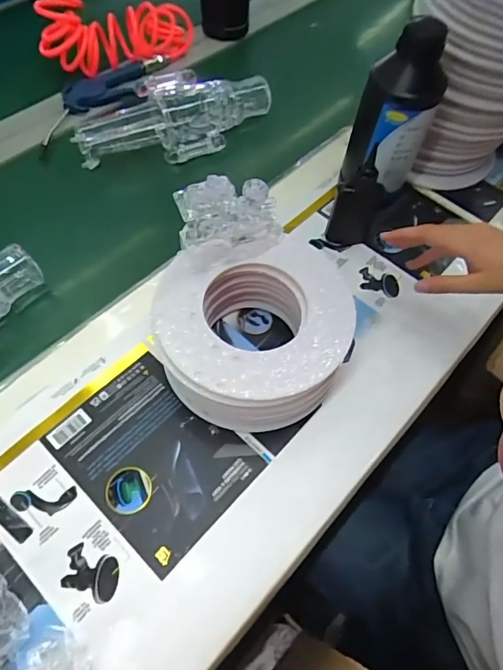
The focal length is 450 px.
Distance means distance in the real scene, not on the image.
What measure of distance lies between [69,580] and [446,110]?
2.147 ft

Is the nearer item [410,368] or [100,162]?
[410,368]

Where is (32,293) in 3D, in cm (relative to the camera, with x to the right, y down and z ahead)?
(-26.1, -4.9, 54.1)

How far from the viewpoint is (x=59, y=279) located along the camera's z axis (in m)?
0.691

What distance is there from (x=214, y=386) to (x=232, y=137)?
45.4 centimetres

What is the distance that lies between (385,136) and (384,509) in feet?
1.508

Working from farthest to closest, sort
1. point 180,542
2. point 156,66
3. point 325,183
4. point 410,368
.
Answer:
point 156,66
point 325,183
point 410,368
point 180,542

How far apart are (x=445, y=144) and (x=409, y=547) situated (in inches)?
20.86

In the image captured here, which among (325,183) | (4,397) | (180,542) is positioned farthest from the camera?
(325,183)

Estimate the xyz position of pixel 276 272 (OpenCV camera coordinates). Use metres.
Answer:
(0.026, -0.065, 0.471)

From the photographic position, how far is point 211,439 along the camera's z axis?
1.527 ft

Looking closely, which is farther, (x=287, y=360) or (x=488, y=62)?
(x=488, y=62)

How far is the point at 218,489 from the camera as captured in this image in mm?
441

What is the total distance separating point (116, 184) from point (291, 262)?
299 mm

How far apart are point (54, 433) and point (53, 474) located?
0.134 ft

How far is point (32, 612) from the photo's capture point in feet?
1.261

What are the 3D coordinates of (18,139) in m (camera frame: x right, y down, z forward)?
(-0.360, -0.303, 0.701)

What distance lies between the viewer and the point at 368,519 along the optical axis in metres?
0.577

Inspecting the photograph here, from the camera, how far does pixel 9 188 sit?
2.073ft

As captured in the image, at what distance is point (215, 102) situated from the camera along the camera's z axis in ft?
2.230

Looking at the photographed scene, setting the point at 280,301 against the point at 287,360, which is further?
the point at 280,301

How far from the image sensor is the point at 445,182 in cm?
65.9

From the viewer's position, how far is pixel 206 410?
46.2cm
